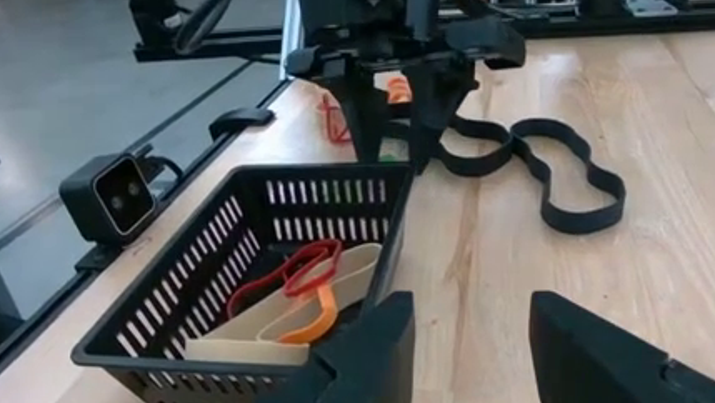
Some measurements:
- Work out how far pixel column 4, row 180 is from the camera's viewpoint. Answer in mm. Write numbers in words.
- two thousand two hundred thirty-two millimetres
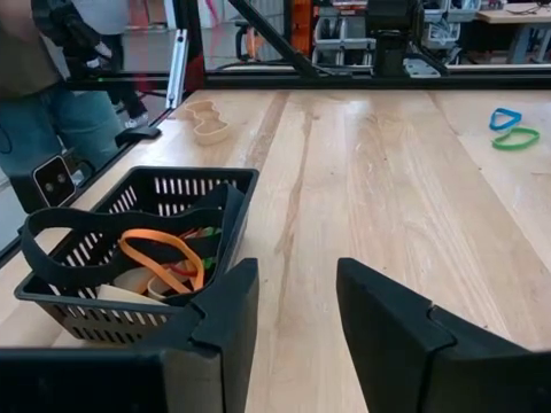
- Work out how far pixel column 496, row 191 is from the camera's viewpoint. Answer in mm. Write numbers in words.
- three hundred seventy-one millimetres
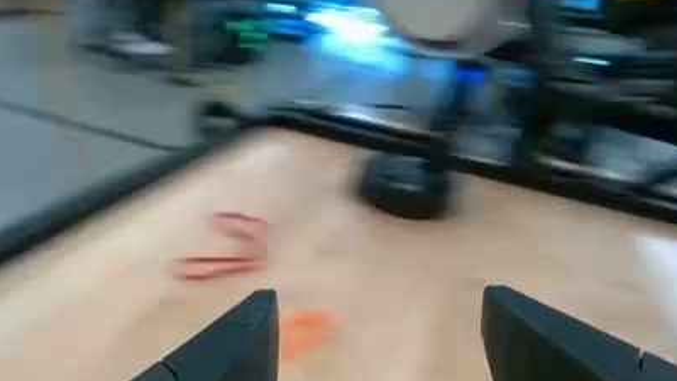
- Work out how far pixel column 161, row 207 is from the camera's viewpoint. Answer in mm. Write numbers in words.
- five hundred twelve millimetres
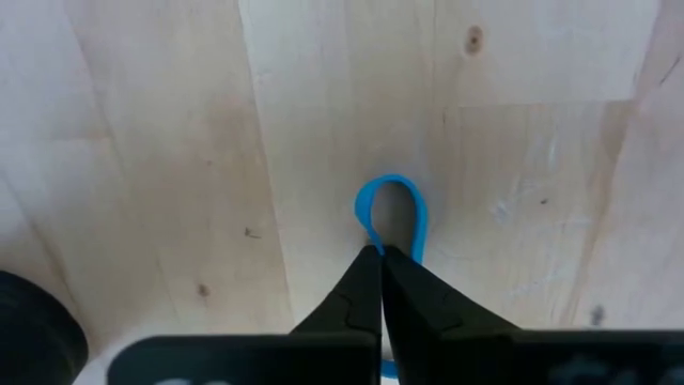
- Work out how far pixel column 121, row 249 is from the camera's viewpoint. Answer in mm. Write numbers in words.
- one hundred eighteen millimetres
